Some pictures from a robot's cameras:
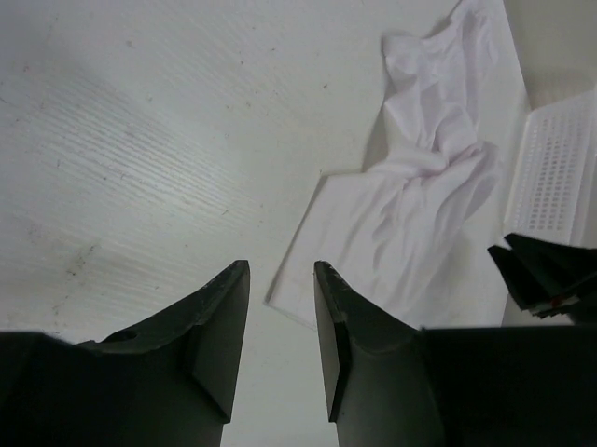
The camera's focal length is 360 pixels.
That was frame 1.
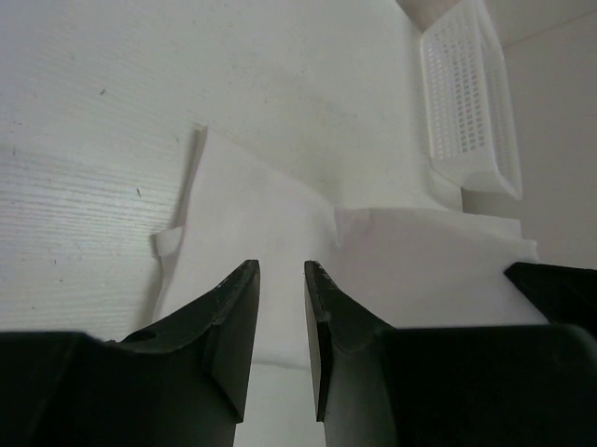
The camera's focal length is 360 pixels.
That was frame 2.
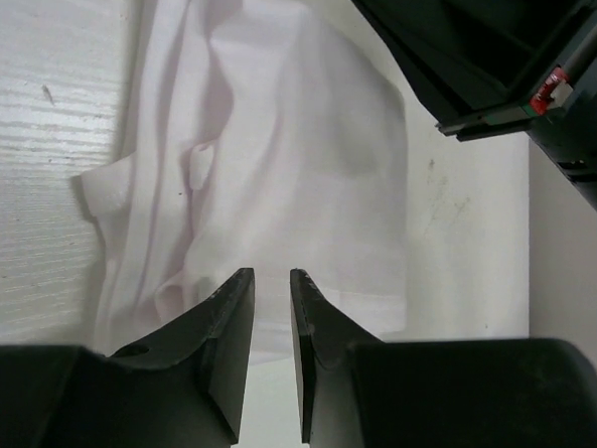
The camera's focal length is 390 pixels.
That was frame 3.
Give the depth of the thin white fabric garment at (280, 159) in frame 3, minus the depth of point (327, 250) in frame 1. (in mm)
-98mm
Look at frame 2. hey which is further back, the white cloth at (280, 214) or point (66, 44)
The white cloth at (280, 214)
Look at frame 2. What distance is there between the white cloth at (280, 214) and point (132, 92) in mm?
Approx. 152mm
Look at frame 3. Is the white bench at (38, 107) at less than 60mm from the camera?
No
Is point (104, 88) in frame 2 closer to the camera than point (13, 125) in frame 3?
No
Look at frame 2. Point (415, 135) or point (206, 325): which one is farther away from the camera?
Point (415, 135)
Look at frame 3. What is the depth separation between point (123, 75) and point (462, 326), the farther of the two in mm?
Approx. 276mm
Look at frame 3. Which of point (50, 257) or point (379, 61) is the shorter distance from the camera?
Point (50, 257)
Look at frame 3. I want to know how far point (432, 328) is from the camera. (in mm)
Approx. 359mm
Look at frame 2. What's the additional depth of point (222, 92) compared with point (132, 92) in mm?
Approx. 59mm
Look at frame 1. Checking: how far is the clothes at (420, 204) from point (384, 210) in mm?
Approx. 81mm
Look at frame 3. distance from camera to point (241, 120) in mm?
Approx. 181mm
